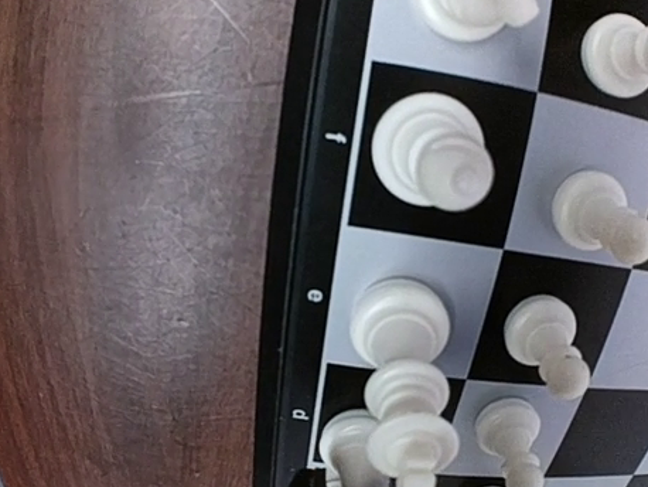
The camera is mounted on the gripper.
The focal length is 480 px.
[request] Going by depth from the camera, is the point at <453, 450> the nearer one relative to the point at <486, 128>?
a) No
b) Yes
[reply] b
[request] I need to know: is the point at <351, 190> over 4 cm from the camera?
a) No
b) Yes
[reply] b
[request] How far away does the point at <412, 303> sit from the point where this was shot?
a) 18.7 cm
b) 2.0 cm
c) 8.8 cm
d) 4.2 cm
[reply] c
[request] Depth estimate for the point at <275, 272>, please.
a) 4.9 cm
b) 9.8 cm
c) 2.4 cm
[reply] b
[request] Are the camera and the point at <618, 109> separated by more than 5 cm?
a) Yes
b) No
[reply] a
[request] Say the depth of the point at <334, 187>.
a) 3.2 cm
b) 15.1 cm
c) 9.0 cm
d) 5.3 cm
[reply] c
